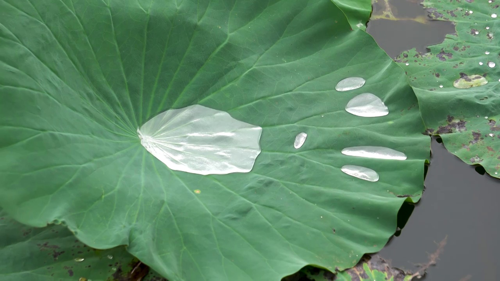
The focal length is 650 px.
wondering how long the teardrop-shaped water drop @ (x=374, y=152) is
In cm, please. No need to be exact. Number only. 6
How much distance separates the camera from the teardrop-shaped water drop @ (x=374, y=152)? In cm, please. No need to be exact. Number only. 57
